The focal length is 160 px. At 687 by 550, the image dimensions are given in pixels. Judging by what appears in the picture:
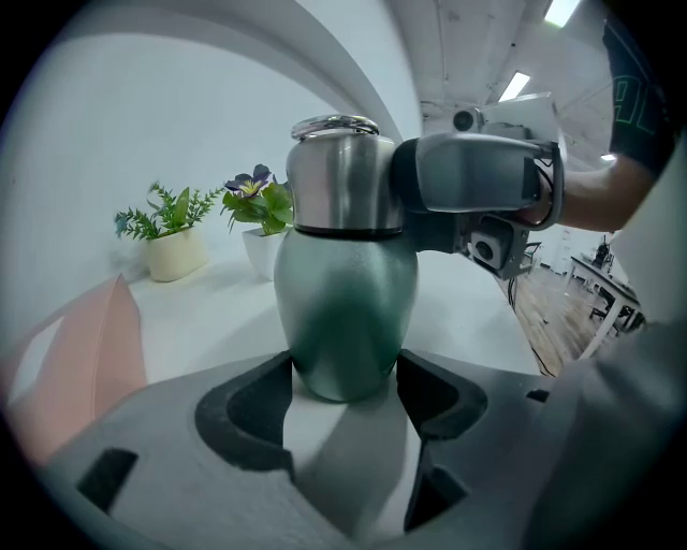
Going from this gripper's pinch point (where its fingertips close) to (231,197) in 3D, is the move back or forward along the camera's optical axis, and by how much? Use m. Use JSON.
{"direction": "forward", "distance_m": 0.043}

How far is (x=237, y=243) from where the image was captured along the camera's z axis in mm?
406

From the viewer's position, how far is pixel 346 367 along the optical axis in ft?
0.227

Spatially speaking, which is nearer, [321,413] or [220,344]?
[321,413]

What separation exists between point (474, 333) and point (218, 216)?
1.828 ft

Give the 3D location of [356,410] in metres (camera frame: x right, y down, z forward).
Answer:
(0.008, 0.087, 0.084)

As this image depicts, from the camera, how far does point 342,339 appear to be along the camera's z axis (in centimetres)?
5.8

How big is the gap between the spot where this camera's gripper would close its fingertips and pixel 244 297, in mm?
158

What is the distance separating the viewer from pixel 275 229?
164 millimetres

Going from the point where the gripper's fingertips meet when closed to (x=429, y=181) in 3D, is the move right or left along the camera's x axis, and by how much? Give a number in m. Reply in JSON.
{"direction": "right", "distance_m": 0.018}

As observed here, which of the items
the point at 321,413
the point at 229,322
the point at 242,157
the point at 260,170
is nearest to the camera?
the point at 321,413

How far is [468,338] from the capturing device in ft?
0.438

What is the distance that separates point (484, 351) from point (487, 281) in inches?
7.23

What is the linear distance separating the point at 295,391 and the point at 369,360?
0.067 metres

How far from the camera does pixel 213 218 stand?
1.124ft

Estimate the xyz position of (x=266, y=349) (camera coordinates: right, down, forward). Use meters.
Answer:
(-0.065, 0.066, 0.124)

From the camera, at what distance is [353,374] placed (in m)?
0.072

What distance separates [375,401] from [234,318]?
15.7 cm

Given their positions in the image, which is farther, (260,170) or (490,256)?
(260,170)

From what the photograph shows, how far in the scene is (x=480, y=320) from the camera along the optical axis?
0.506ft

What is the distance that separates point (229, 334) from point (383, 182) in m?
0.175

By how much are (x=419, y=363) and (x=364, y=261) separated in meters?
0.056

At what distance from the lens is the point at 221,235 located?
1.237 feet

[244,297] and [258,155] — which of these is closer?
[244,297]

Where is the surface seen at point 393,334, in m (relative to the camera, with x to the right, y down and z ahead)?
(0.020, 0.025, 0.062)

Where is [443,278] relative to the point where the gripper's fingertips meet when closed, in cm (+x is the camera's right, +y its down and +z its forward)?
(16.0, -4.3, 13.6)

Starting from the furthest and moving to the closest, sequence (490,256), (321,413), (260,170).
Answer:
(260,170), (490,256), (321,413)
